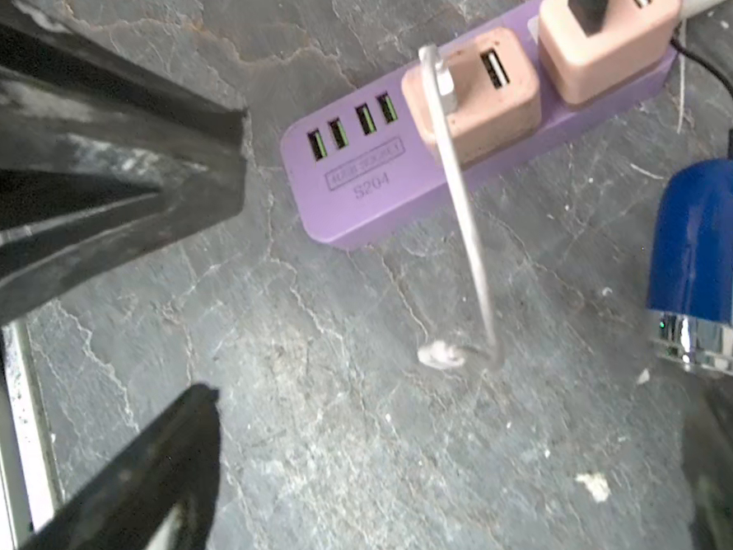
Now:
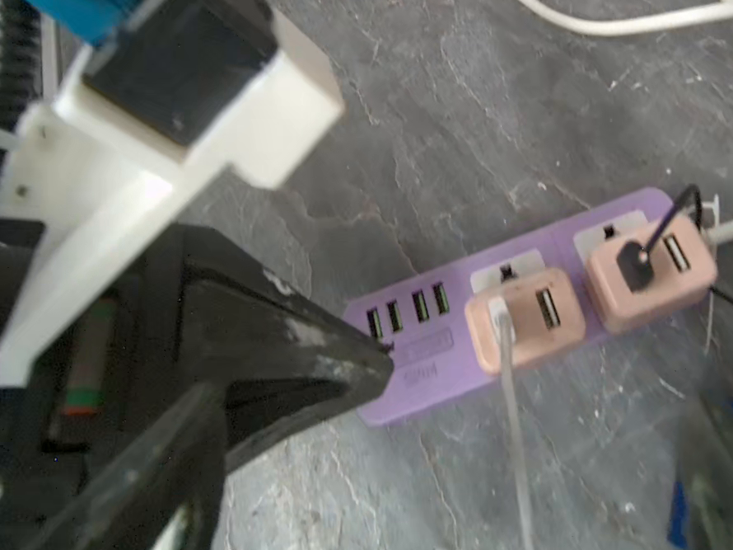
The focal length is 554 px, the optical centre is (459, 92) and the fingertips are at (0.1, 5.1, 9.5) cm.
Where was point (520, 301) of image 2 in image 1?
[462, 64]
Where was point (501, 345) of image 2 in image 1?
[440, 107]
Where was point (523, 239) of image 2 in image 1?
[471, 32]
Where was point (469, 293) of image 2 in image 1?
[406, 73]
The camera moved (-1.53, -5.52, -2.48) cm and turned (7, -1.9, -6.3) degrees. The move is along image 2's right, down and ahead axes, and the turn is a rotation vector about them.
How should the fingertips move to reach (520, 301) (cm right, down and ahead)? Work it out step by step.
Same point in image 1: (462, 64)
Lens distortion: small, but non-square pixels can throw off triangulation
Estimated depth ~ 19.5 cm
Right of the camera ~ 2.2 cm
Down from the camera ~ 6.8 cm
Offset = (right, down, depth) - fingertips = (2.2, 6.8, 19.5) - (0.1, 5.1, 9.5) = (2.1, 1.7, 10.0) cm
Is that point where the fingertips would close? no
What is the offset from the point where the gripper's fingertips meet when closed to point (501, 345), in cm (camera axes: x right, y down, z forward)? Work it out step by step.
Same point in image 1: (440, 107)
Lens distortion: small, but non-square pixels can throw off triangulation
Estimated depth ~ 18.6 cm
Right of the camera ~ 1.5 cm
Down from the camera ~ 7.9 cm
Offset = (right, down, depth) - fingertips = (1.5, 7.9, 18.6) - (0.1, 5.1, 9.5) = (1.4, 2.8, 9.1) cm
Is that point where the fingertips would close? no
